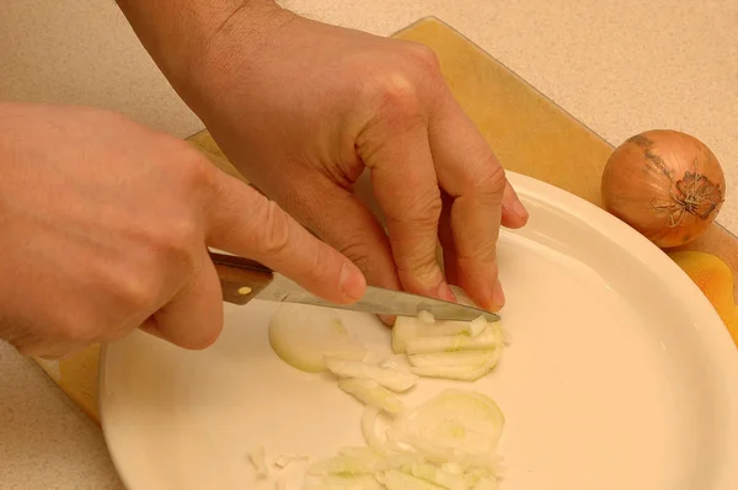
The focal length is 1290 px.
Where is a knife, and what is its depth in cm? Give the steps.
Location: (288, 291)
Opposite edges: (219, 276), (497, 320)
Apparent span = √((497 − 219)² + (320 − 276)²) = 281 px
True span ≈ 12.8 cm
Depth = focal length × true span ÷ apparent span = 1290 × 12.8 ÷ 281 = 58.8 cm
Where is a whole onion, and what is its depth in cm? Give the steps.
Location: (664, 186)
Opposite edges: (608, 163), (718, 208)
Apparent span = √((718 − 608)² + (208 − 163)²) = 119 px
True span ≈ 6.5 cm
Depth = focal length × true span ÷ apparent span = 1290 × 6.5 ÷ 119 = 70.5 cm
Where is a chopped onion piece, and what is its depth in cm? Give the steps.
Location: (453, 425)
Opposite edges: (392, 425), (503, 424)
Apparent span = √((503 − 392)² + (425 − 424)²) = 111 px
True span ≈ 5.3 cm
Depth = focal length × true span ÷ apparent span = 1290 × 5.3 ÷ 111 = 61.6 cm
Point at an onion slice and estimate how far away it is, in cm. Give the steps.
Location: (311, 337)
Opposite edges: (269, 325), (365, 352)
Apparent span = √((365 − 269)² + (352 − 325)²) = 100 px
True span ≈ 5.0 cm
Depth = focal length × true span ÷ apparent span = 1290 × 5.0 ÷ 100 = 64.5 cm
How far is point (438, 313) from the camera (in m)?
0.642
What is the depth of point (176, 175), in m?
0.506
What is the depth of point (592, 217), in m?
0.696
